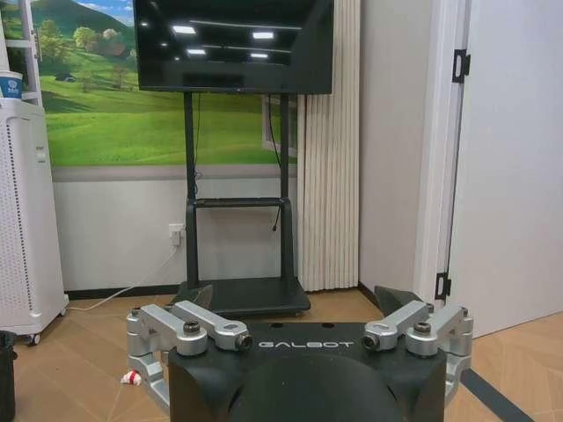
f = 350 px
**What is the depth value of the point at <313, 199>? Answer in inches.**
Depth: 78.3 in.

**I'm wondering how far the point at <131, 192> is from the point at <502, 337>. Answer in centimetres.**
It's about 202.7 cm.

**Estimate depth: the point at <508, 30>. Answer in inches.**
54.5 in, roughly.

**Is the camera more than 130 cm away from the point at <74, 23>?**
Yes

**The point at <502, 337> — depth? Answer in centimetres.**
That's 157.6 cm.

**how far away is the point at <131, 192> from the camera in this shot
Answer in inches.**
76.5 in.

